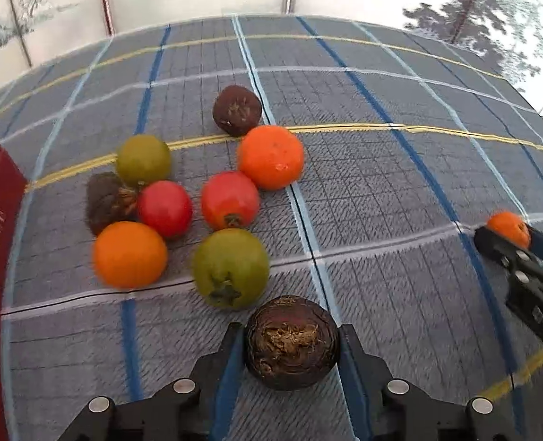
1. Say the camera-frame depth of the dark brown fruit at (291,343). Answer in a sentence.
The range from the camera to the dark brown fruit at (291,343) is 96 mm.
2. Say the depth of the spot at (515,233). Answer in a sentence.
The range from the camera to the spot at (515,233) is 144 mm.
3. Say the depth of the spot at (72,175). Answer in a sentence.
The range from the camera to the spot at (72,175) is 186 mm.
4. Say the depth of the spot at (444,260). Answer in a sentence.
The range from the camera to the spot at (444,260) is 158 mm.
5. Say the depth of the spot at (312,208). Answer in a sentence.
The range from the camera to the spot at (312,208) is 174 mm.
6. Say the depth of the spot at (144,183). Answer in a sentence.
The range from the camera to the spot at (144,183) is 157 mm.
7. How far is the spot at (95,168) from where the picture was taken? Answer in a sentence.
The camera is separated from the spot at (95,168) by 189 mm.
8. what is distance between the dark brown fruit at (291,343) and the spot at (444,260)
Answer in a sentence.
The distance of the dark brown fruit at (291,343) from the spot at (444,260) is about 121 mm.
